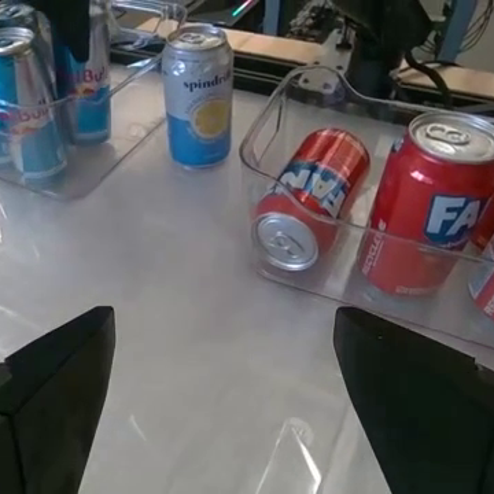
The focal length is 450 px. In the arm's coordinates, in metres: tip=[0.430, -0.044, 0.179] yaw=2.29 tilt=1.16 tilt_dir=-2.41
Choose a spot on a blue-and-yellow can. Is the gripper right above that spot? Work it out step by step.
Blue-and-yellow can: pixel (198, 95)
Going straight down, the gripper lands: below the image
Error right in the image: about -0.008 m
Error up in the image: about 0.323 m
Image right, in the arm's axes = (cos(yaw), sin(yaw)) = (cos(2.29), sin(2.29)) = (-0.659, 0.752)
Image up, in the arm's axes = (-sin(yaw), cos(yaw)) = (-0.752, -0.659)
Move = error right * image right + error up * image up = -0.008 * (-0.659, 0.752) + 0.323 * (-0.752, -0.659) = (-0.238, -0.219) m
Goal = tip + move = (0.430, -0.044) + (-0.238, -0.219) = (0.192, -0.263) m
Length of the move = sqrt((-0.238)^2 + (-0.219)^2) = 0.323 m
Lined up (within 0.02 m)? 0.323 >= 0.02, so no
